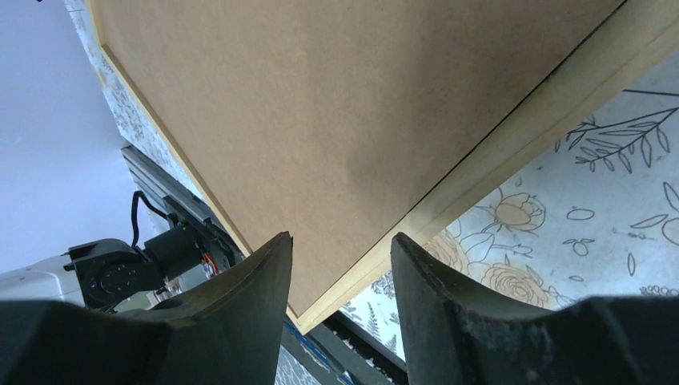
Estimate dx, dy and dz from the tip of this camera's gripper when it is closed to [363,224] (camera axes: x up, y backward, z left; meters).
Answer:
(0.003, -0.048, -0.013)

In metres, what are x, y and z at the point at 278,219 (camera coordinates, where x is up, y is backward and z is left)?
(-0.018, -0.276, 0.051)

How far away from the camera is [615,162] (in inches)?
4.10

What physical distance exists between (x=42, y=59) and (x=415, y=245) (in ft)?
2.22

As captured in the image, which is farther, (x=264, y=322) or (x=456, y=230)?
(x=456, y=230)

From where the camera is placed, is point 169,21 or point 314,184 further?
point 169,21

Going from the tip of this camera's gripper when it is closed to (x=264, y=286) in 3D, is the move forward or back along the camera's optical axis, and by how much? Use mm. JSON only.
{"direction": "back", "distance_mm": 52}

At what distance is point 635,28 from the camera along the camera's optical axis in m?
0.09

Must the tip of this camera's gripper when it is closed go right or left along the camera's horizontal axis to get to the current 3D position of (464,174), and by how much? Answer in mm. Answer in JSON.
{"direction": "right", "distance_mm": 49}

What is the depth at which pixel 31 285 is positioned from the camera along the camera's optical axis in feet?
1.17

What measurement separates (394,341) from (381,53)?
19.1 cm

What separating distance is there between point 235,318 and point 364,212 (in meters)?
0.12

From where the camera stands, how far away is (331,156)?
0.628 ft

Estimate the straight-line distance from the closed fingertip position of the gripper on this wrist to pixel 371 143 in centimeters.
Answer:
4.9

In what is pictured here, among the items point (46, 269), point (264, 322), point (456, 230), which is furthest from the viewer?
point (46, 269)

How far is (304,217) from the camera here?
9.61 inches

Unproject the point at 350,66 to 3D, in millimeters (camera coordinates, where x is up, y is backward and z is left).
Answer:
(57, -153, -3)

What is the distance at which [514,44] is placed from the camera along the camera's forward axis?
104 millimetres

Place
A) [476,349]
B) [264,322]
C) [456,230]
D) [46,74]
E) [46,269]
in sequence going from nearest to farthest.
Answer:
1. [476,349]
2. [264,322]
3. [456,230]
4. [46,269]
5. [46,74]

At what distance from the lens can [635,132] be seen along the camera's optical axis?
9.8 centimetres

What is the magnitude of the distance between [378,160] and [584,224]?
8.7 centimetres

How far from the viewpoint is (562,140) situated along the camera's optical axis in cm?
11.2

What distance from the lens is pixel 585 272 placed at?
125 mm

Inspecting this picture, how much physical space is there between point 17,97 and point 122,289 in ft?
1.23

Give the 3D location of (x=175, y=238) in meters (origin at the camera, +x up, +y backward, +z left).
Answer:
(-0.056, -0.460, 0.223)

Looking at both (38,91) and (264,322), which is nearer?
(264,322)

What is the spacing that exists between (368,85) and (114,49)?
391 mm
